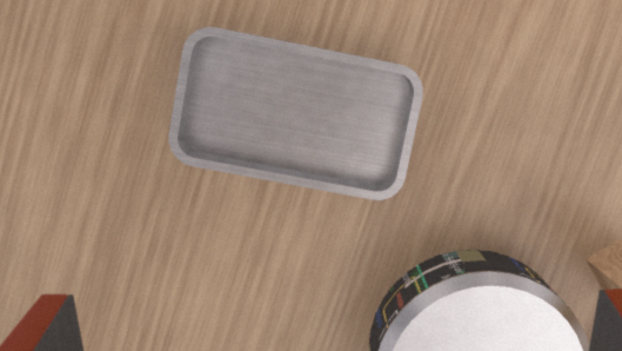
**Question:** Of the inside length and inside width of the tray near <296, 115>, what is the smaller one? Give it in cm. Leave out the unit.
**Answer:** 4.7

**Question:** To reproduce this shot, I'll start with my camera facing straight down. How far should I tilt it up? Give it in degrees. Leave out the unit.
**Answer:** 12

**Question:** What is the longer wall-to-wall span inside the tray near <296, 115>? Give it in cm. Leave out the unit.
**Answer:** 8.6

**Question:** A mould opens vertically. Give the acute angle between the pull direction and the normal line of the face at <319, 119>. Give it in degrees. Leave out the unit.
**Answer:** 0

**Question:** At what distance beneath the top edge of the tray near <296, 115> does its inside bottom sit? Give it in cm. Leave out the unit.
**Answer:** 1.2

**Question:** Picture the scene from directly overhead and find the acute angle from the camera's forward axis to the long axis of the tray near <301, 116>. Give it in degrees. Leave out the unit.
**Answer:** 83

